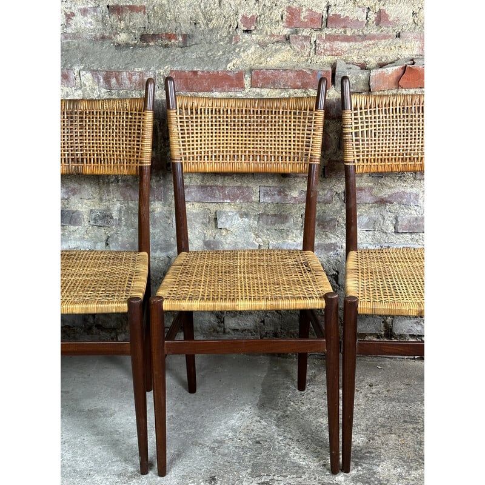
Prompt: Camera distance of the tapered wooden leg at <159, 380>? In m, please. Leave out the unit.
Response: 2.02

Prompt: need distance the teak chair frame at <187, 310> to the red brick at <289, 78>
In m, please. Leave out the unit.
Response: 0.76

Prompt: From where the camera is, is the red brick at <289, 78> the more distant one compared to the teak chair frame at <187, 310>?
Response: Yes.

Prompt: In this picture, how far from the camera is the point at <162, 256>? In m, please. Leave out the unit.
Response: 2.56

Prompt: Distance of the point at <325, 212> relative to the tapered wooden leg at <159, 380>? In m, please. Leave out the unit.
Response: 0.77

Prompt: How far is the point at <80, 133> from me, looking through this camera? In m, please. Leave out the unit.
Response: 2.32

